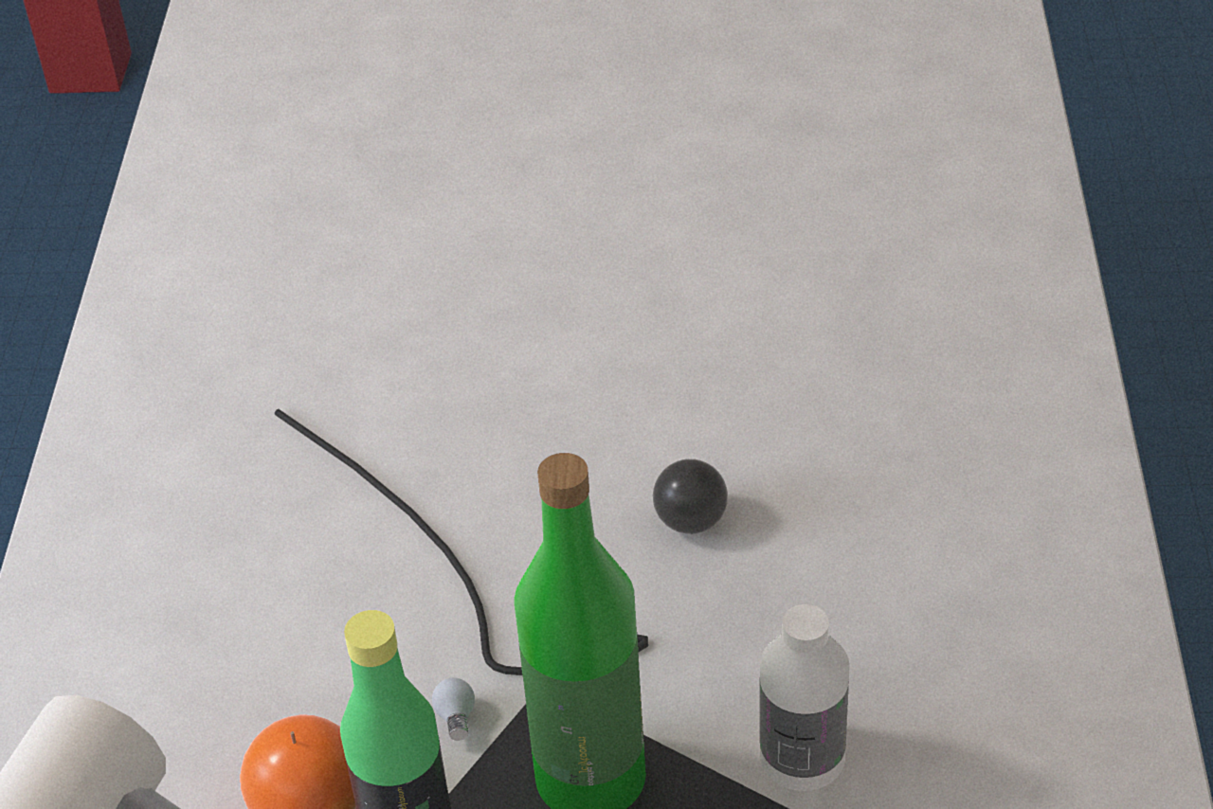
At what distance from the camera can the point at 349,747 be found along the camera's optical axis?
4.403 ft

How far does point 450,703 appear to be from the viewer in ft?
4.948

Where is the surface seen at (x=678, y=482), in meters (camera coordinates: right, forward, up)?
(0.053, 1.610, -0.058)

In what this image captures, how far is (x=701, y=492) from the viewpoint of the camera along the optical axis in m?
1.607

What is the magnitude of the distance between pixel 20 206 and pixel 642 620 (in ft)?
6.091

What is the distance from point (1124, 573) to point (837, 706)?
11.77 inches

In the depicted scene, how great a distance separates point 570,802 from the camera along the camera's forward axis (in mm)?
1452

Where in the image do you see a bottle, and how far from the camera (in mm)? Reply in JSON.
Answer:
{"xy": [389, 725], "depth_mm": 1323}

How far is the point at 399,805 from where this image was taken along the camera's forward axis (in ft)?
4.480

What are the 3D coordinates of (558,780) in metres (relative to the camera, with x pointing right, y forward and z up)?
(-0.032, 1.439, -0.250)

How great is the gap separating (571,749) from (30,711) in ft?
1.367

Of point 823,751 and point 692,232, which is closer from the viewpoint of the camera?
point 823,751

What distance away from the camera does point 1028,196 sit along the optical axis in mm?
1914

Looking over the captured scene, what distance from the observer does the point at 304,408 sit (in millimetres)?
1765

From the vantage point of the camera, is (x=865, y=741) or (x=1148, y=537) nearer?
(x=865, y=741)

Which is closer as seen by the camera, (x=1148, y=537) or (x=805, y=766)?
(x=805, y=766)

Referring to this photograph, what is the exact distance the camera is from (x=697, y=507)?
160.7 cm

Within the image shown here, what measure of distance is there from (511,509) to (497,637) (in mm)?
128
